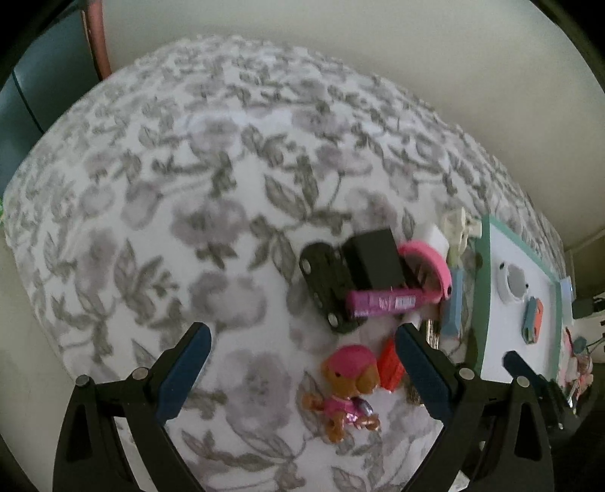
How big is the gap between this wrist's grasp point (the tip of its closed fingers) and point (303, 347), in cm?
6.0

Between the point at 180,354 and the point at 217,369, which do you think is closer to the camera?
the point at 180,354

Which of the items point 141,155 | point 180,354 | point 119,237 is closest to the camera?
point 180,354

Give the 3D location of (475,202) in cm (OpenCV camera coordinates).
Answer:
(26.8, -9.0, 27.7)

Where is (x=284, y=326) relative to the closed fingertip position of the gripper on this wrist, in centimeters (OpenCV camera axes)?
(-1.4, 1.9, 5.2)

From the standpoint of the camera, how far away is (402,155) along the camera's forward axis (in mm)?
277

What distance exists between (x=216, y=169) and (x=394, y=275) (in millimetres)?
203

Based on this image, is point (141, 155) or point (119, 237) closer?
point (119, 237)

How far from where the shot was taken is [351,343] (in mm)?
187

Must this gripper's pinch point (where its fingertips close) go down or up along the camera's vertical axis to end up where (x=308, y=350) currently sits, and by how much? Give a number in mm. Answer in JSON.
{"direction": "down", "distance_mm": 38}

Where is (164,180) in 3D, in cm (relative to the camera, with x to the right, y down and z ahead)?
(-14.8, -8.6, 20.9)

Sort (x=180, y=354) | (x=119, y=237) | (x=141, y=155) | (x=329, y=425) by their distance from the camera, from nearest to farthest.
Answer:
(x=180, y=354) → (x=329, y=425) → (x=119, y=237) → (x=141, y=155)

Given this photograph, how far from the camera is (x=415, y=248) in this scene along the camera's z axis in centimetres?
18.4

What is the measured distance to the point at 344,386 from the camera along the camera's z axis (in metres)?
0.145

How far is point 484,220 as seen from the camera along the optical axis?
0.238m

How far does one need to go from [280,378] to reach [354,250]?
4.71 inches

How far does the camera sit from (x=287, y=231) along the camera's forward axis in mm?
211

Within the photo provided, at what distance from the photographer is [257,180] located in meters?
0.225

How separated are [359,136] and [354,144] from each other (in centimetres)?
2.0

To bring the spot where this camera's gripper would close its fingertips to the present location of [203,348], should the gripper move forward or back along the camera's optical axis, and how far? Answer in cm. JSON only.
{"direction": "back", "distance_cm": 3.3}

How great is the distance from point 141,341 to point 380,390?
8.41 inches

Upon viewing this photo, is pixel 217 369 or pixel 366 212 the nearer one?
pixel 217 369

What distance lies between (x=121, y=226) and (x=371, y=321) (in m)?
0.263

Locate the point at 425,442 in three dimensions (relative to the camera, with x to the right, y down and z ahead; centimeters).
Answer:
(12.8, 18.8, 15.9)

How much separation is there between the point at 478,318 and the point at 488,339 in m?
0.045

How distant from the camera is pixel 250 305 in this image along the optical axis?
0.184 m

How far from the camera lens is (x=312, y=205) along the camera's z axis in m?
0.224
